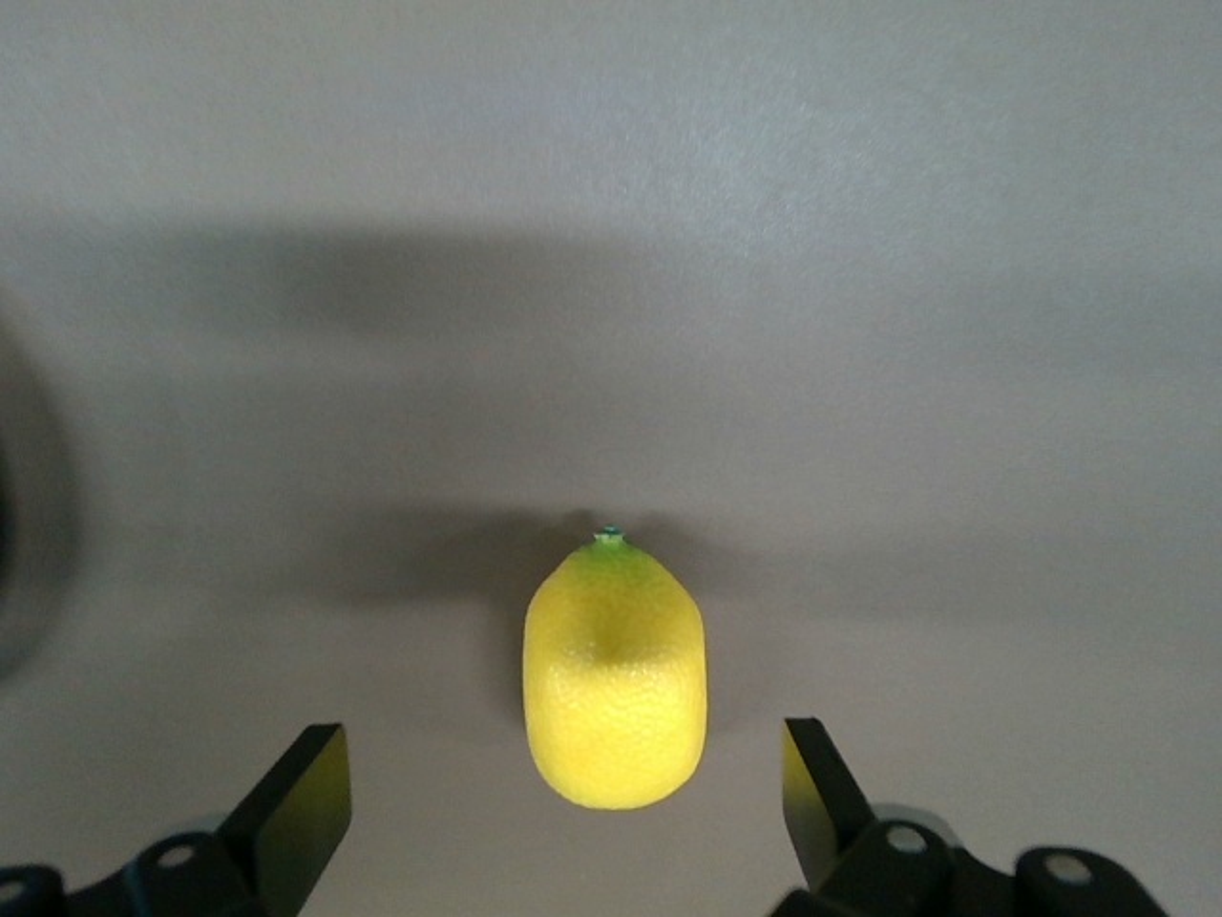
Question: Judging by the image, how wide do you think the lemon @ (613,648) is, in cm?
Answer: 6 cm.

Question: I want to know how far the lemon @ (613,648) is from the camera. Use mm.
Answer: 218 mm.

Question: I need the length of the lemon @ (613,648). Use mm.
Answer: 89 mm.

